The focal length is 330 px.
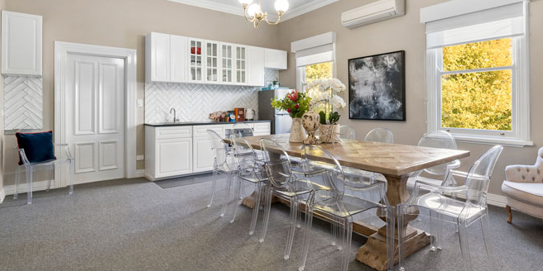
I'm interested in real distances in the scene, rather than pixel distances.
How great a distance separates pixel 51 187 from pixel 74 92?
55.9 inches

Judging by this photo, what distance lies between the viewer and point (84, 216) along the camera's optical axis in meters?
3.59

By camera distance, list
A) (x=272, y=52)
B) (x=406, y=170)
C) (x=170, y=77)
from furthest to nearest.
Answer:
(x=272, y=52) → (x=170, y=77) → (x=406, y=170)

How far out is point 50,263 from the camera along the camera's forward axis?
2.51m

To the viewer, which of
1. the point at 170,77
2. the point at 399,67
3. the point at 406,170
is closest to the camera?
the point at 406,170

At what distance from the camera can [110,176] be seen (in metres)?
5.45

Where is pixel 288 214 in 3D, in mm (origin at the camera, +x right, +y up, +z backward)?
(188, -858, -3596)

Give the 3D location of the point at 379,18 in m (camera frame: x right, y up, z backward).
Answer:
(1.58, 1.70, -4.83)

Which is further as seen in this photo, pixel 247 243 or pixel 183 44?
pixel 183 44

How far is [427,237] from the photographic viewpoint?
8.79 feet

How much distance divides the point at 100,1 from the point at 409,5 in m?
4.50

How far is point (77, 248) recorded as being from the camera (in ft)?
9.15

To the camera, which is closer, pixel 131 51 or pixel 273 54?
pixel 131 51

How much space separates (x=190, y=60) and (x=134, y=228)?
3.29 meters

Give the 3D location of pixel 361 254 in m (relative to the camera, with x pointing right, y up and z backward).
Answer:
(0.67, -0.89, -2.43)

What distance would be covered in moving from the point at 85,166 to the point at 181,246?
10.6 feet

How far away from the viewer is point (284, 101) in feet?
11.2

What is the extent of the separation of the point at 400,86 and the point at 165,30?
3929 millimetres

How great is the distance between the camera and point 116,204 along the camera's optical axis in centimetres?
404

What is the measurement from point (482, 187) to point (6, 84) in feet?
18.0

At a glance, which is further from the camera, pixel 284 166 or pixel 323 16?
pixel 323 16

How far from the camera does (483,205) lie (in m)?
2.21

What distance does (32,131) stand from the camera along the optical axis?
476 centimetres
